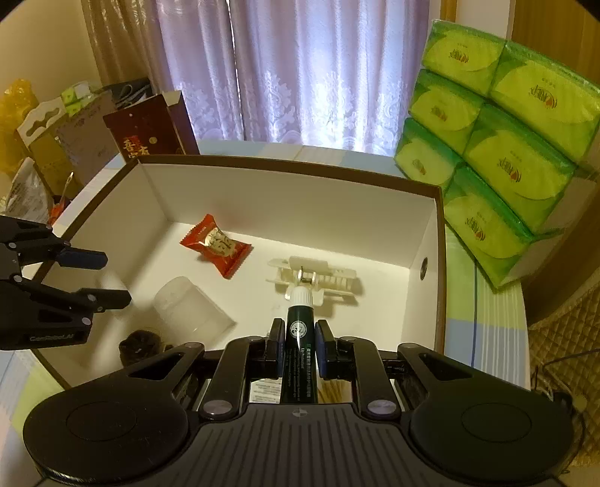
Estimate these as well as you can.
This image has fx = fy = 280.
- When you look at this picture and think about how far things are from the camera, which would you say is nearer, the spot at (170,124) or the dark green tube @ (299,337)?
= dark green tube @ (299,337)
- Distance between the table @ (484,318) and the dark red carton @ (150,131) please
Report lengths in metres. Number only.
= 0.479
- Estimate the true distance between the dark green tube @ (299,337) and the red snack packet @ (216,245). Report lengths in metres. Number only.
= 0.216
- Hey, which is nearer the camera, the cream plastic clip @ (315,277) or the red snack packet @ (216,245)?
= cream plastic clip
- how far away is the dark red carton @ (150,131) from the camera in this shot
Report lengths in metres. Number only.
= 0.320
